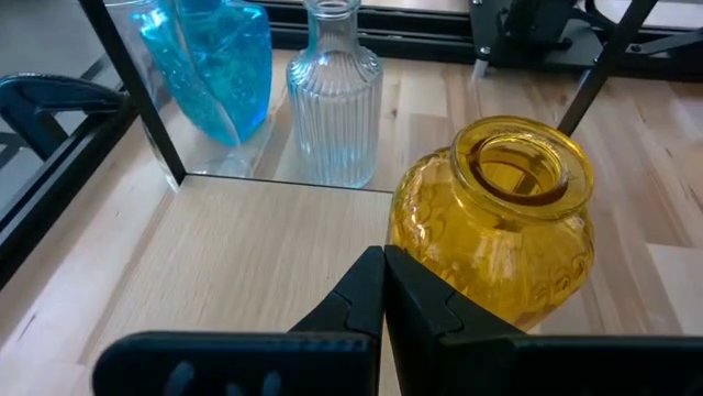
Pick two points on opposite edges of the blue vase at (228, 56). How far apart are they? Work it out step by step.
Physical size ≈ 8.0 cm
Endpoints: (169, 87), (269, 35)
Apparent size = √((269 − 169)² + (87 − 35)²) = 113 px
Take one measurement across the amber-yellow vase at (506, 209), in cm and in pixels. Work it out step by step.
Physical size ≈ 6.5 cm
Endpoints: (431, 155), (589, 269)
Apparent size = √((589 − 431)² + (269 − 155)²) = 195 px
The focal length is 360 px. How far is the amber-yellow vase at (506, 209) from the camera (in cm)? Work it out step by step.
Depth = focal length × physical size ÷ apparent size = 360 × 6.5 ÷ 195 = 12.0 cm
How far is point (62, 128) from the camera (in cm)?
30.1
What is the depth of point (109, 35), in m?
0.149
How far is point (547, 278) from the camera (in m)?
0.112
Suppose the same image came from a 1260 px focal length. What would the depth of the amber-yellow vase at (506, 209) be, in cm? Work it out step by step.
Depth = focal length × physical size ÷ apparent size = 1260 × 6.5 ÷ 195 = 42.0 cm
